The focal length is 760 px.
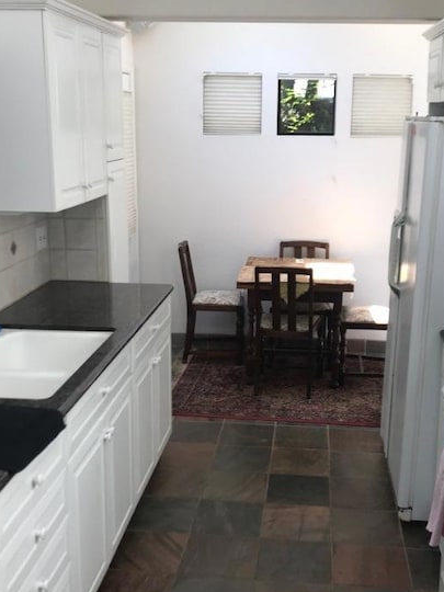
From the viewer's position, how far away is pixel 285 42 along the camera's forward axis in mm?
5716

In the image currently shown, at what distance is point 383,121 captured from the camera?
5747 mm

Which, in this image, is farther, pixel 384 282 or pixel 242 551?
pixel 384 282

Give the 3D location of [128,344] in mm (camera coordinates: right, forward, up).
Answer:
(-377, 3090, -199)

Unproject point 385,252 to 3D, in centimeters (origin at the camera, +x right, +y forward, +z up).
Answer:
(129, 590, 34)

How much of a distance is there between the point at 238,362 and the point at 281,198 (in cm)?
134

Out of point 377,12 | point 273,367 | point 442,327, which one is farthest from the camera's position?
point 273,367

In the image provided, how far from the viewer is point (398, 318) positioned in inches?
141

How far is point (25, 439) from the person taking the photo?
2063 millimetres

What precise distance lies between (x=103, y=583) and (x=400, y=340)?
1.67 meters

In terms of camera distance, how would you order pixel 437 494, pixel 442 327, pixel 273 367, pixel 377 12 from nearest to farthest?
pixel 437 494 < pixel 442 327 < pixel 377 12 < pixel 273 367

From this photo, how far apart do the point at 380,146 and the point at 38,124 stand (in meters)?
3.34

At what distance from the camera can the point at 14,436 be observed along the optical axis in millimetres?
2075

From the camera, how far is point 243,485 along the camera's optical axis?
12.5ft

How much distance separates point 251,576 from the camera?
3.04 metres

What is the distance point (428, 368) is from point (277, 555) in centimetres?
102

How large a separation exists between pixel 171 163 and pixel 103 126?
7.10 feet

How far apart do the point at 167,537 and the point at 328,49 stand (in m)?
3.91

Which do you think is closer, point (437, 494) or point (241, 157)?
point (437, 494)

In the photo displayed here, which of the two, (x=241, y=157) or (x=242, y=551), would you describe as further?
(x=241, y=157)

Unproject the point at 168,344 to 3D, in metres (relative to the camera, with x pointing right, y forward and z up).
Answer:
(-0.28, 3.91, -0.25)

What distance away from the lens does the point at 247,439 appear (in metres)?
4.37

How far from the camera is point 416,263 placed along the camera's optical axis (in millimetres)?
3160
